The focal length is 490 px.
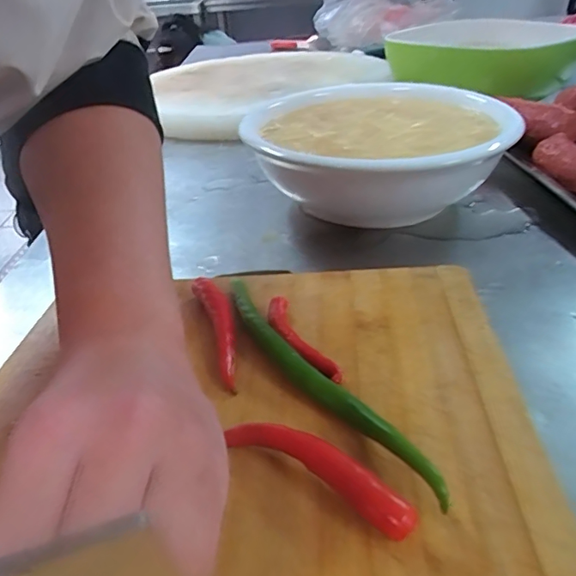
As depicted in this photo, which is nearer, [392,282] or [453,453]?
[453,453]

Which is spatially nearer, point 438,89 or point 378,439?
point 378,439

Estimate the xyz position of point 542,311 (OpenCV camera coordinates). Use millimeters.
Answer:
(163, 15, 313)

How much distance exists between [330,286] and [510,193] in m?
0.262

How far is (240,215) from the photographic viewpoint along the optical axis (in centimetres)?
47.8

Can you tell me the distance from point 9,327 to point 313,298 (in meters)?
2.343

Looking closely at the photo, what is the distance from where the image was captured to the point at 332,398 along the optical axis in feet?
0.758

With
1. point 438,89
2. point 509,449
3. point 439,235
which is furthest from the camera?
point 438,89

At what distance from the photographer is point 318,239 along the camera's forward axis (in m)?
0.433

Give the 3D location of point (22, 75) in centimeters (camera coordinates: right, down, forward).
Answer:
(-13.1, -10.6, 24.4)

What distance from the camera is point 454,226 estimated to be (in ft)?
1.422

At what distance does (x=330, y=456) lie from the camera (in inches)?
7.68

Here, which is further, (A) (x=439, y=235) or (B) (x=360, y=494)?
(A) (x=439, y=235)

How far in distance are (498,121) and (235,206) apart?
0.256 metres

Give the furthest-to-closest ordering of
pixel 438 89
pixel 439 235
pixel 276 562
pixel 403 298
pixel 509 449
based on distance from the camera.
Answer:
pixel 438 89
pixel 439 235
pixel 403 298
pixel 509 449
pixel 276 562

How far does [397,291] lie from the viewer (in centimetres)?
30.8

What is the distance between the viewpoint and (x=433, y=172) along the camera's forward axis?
0.346 metres

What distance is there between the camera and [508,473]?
7.72 inches

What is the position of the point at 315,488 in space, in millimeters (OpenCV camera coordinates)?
(11, 81, 201)

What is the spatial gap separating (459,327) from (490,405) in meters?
0.055

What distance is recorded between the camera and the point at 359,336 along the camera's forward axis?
27.4 centimetres

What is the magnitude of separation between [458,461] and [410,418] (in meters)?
0.028
